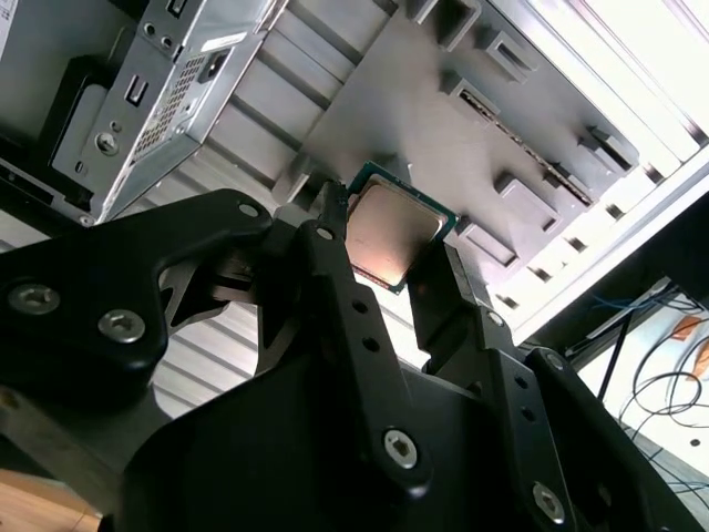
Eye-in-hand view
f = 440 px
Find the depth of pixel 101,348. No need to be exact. 6 cm.
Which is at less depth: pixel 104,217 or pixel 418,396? Pixel 418,396.
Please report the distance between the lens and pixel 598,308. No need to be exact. 140 cm.
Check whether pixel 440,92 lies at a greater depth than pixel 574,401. Yes.
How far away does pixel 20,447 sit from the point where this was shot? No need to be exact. 7 cm.
